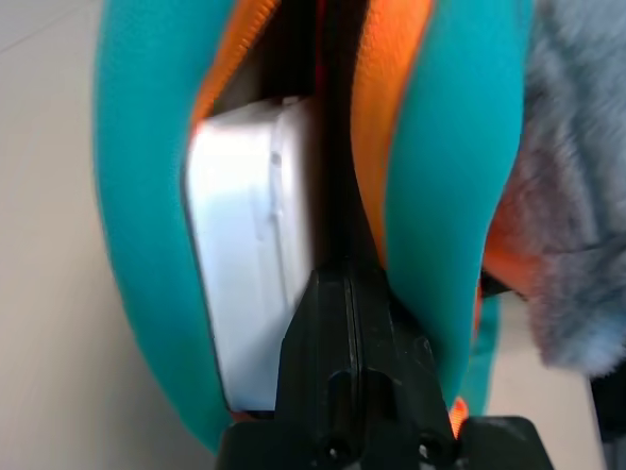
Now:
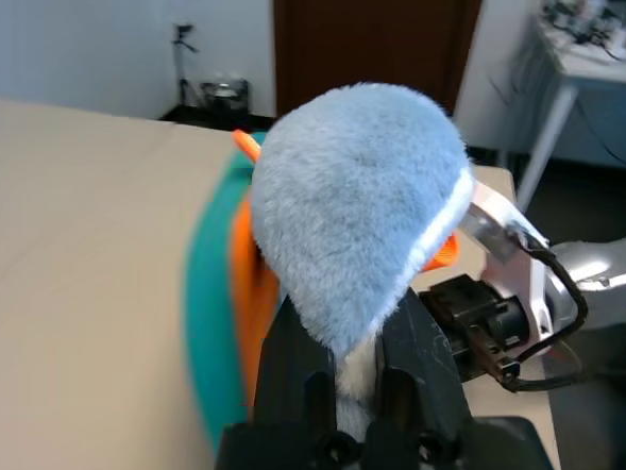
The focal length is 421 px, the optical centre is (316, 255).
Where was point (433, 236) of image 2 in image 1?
moved
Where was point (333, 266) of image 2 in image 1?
moved
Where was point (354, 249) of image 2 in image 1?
moved
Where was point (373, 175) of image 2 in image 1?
moved
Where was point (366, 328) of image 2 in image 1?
moved
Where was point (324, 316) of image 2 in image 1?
moved
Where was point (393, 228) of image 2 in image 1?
moved
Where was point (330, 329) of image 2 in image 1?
moved
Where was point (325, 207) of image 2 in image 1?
moved
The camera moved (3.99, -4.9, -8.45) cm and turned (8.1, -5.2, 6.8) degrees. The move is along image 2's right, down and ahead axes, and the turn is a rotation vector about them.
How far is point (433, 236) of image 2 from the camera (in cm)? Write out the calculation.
Match in image 1: it moved, so can't triangulate
Depth ~ 9.4 cm
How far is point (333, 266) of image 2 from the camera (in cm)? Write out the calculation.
Match in image 1: it moved, so can't triangulate
Depth ~ 9.2 cm
